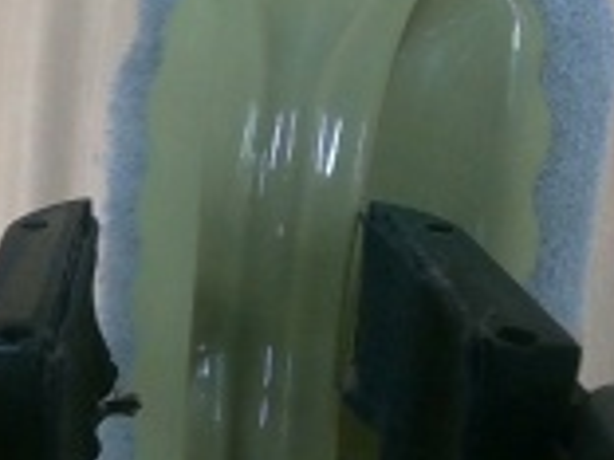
Can you tell how far pixel (33, 454) is from the camera, in inches? Digits only. 2.8
Could you tell me how far apart pixel (552, 127) and pixel (9, 84) really are, in inches? Digits only. 5.8
Find which of pixel (564, 100) and pixel (41, 131) lies farther from the camera. pixel (41, 131)
How far away from the viewer does pixel (9, 84) sit, in inches? Digits only. 8.5
Camera distance of pixel (552, 127), in inches? Digits only. 4.7
Does pixel (604, 210) fall at a range of less than 3 inches from the camera? True or false? false
